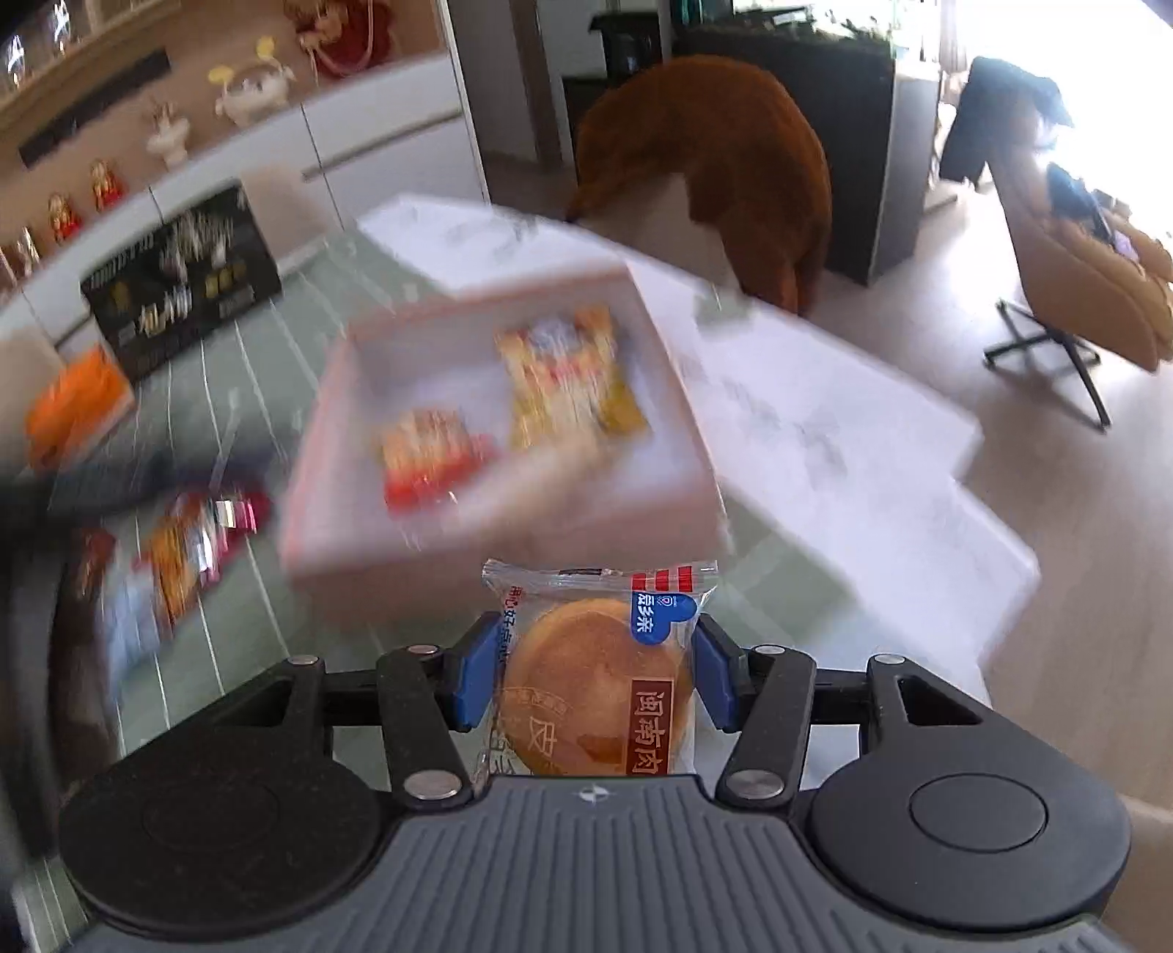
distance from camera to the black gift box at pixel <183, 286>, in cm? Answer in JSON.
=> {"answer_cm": 46}
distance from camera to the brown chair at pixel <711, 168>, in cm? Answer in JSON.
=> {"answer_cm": 76}
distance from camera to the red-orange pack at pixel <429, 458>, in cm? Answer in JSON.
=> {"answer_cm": 31}
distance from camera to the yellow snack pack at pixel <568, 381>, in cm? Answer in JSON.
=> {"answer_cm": 32}
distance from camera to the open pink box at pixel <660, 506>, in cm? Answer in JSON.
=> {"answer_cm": 22}
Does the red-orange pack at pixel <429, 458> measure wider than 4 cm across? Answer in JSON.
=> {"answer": true}
